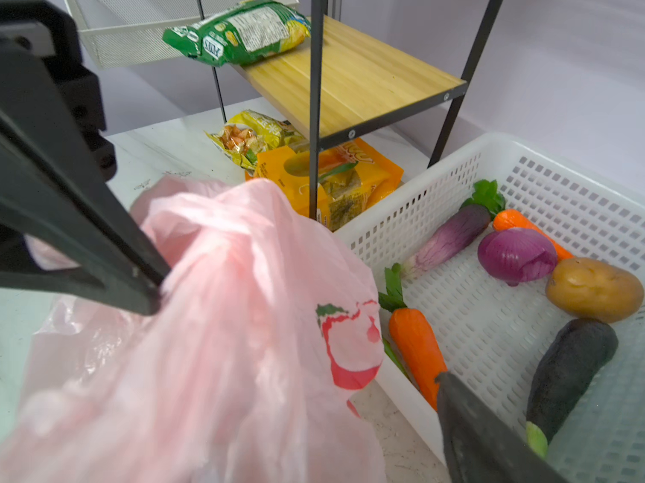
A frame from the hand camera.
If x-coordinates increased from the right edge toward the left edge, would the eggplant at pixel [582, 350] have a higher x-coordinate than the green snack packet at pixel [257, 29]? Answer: No.
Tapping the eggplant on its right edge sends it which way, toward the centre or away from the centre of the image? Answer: Toward the centre.
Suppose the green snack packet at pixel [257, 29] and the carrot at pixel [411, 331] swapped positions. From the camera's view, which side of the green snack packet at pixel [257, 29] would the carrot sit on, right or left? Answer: Left.
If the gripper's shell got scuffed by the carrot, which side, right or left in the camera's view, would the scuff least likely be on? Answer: Left.
